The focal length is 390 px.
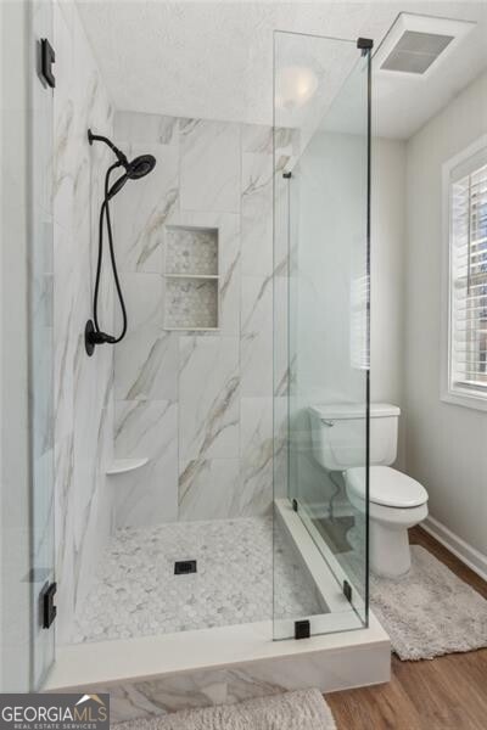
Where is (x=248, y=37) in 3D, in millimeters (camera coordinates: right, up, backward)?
(24, 1424, -1674)

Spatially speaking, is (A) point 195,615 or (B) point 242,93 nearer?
(A) point 195,615

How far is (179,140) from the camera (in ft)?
7.41

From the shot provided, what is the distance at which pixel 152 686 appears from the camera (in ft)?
3.84

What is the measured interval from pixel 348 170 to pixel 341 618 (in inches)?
62.6

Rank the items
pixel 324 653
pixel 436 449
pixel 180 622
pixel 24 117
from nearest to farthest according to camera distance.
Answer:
pixel 24 117, pixel 324 653, pixel 180 622, pixel 436 449

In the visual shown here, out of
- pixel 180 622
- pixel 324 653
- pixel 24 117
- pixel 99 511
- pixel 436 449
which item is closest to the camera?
pixel 24 117

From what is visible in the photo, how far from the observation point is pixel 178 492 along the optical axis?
7.63 feet

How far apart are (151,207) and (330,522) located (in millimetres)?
1917

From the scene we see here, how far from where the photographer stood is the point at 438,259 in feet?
7.35

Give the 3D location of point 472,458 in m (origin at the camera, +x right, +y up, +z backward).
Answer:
(1.19, -0.48, -1.99)

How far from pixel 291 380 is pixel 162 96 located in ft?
5.48

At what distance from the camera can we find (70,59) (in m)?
1.45

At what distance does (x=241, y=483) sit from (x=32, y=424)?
1.53 m

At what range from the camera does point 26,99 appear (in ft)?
3.42

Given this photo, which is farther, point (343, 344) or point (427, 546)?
point (427, 546)

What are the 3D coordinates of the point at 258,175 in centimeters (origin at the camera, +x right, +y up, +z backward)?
(9, 115, -234)

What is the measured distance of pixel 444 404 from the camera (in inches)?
86.3

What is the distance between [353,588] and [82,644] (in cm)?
96

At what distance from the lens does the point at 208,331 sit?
7.56 feet

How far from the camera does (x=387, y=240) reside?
2529mm

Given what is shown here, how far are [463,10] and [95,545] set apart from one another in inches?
109

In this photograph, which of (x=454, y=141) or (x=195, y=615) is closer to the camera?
(x=195, y=615)
